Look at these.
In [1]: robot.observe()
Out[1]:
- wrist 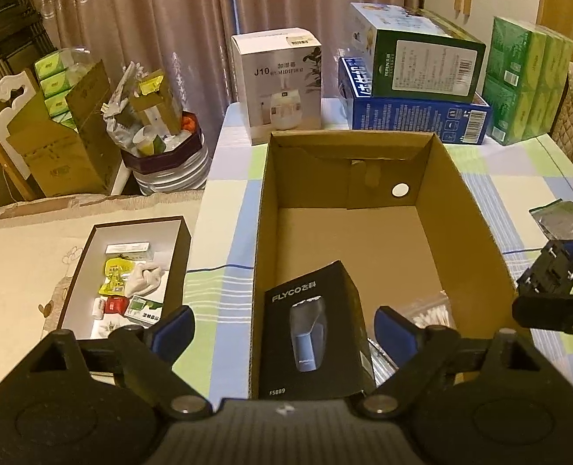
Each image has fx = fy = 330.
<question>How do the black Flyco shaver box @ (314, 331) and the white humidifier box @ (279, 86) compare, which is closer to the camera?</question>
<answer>The black Flyco shaver box</answer>
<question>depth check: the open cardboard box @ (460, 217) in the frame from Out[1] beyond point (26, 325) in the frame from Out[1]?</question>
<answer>No</answer>
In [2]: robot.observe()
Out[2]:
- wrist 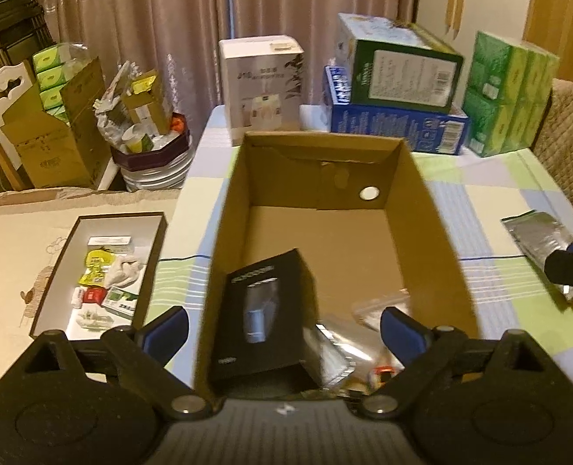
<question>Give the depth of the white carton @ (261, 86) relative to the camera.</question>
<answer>52.4 centimeters</answer>
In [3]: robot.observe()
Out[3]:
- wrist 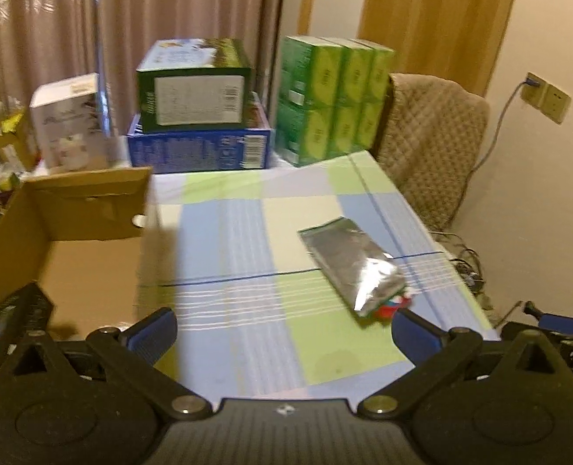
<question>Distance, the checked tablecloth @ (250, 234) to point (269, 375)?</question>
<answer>24.0 centimeters</answer>
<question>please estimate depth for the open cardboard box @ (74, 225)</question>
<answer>43.5 centimeters</answer>
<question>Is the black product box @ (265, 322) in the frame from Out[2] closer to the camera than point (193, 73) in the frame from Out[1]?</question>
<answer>Yes</answer>
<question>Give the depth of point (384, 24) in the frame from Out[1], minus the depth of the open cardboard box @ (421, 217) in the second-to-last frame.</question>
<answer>10.0 centimeters</answer>
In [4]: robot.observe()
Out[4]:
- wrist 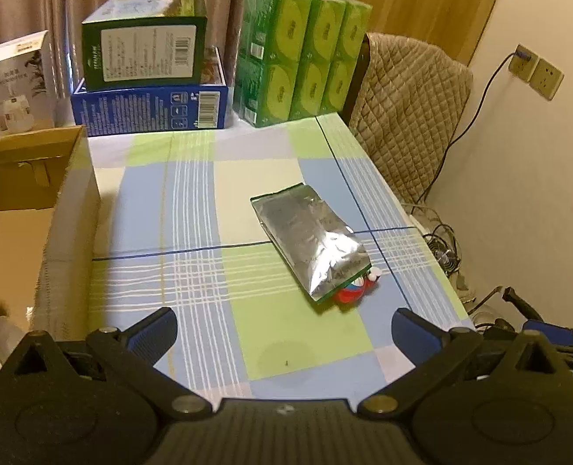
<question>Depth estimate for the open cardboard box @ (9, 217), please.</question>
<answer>35.2 centimeters</answer>
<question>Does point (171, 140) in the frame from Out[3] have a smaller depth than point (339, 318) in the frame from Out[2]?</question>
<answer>No</answer>
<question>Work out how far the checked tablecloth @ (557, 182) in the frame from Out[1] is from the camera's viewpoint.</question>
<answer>49.2 centimeters</answer>
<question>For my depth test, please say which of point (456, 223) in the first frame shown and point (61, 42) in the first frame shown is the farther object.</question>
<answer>Point (61, 42) in the first frame shown</answer>
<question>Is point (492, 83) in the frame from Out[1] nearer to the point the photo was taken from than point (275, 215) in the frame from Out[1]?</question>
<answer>No</answer>
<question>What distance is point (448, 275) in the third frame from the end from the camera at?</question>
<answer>27.4 centimeters</answer>
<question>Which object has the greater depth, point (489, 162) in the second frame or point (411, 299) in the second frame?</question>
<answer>Point (489, 162) in the second frame</answer>
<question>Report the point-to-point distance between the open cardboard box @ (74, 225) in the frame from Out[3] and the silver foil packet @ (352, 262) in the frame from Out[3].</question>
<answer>42.5 centimeters</answer>
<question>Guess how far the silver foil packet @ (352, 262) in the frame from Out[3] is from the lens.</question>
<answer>44.0 centimeters</answer>
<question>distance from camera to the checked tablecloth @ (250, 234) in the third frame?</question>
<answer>52.7 centimeters</answer>
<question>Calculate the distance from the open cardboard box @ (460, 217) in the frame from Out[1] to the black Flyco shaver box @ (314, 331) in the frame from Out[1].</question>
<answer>20.5 centimeters</answer>
